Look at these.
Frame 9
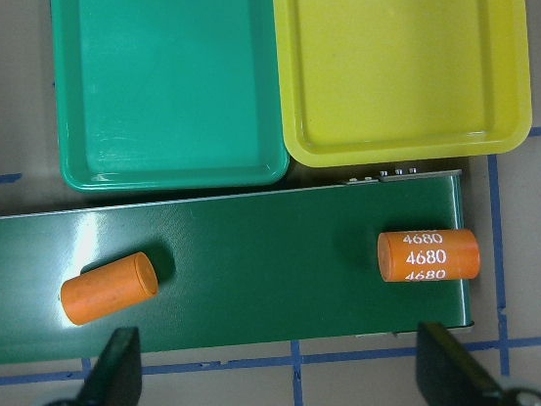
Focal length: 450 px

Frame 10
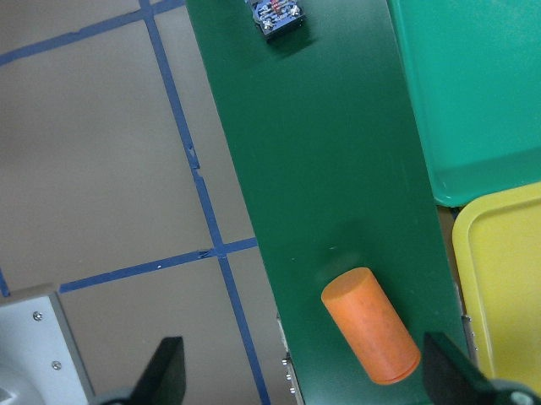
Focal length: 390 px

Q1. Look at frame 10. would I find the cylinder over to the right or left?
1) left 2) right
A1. 2

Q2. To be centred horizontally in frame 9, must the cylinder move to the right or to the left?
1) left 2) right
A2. 1

